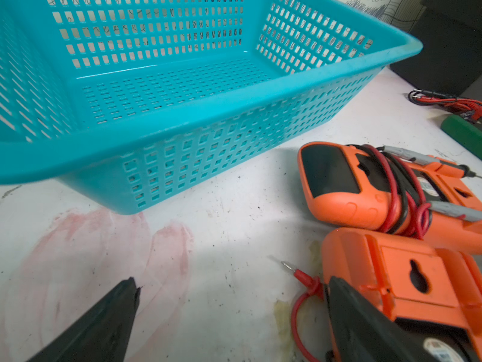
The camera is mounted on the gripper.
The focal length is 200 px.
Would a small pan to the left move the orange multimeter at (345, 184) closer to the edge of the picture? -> yes
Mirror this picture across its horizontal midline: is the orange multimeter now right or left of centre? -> right
